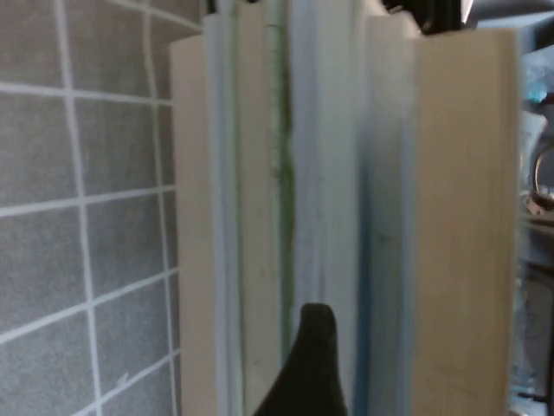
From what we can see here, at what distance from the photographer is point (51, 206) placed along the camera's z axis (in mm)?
191

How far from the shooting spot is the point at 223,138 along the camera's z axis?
0.709 ft

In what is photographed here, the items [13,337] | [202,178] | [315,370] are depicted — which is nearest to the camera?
[315,370]

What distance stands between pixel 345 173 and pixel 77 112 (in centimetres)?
10.5

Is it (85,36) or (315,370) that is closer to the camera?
(315,370)

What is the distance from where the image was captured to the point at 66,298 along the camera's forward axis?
0.648ft

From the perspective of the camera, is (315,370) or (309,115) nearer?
(315,370)

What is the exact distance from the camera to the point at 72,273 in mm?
200

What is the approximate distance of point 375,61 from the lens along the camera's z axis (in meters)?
0.202

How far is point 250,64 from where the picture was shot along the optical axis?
0.207m

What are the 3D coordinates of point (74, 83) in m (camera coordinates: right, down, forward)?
(-0.076, -0.050, 0.201)

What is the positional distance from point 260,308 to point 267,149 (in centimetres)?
6.4

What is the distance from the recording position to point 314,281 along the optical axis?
200mm

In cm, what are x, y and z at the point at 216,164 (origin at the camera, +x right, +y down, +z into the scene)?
(-2.4, -2.1, 21.8)

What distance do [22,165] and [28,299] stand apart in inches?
1.84

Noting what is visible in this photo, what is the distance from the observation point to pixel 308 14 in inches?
7.69

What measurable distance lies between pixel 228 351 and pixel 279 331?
26 mm

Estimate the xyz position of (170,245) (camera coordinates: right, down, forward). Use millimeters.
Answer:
(-49, 15, 251)

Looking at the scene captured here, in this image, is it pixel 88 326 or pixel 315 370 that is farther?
pixel 88 326

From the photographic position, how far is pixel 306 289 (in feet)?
0.666

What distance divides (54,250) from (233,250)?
6.8cm

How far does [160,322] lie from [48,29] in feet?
0.435

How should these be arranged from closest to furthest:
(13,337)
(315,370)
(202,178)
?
(315,370), (13,337), (202,178)
